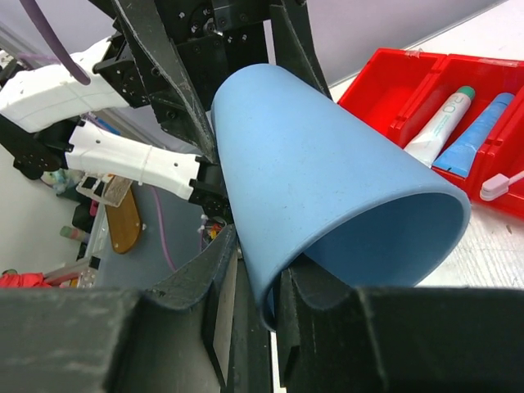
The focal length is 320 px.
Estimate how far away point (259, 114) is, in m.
0.14
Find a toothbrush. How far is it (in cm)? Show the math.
Pixel: (501, 185)
Opposite edges: (496, 174), (507, 193)
Span in pixels = √((507 - 496)² + (193 - 174)²) = 22 px
True span ≈ 2.6 cm
Depth = focal length × true span / span in pixels = 320 × 2.6 / 22 = 37.8 cm
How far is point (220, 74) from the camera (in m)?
0.23
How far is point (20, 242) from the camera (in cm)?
189.6
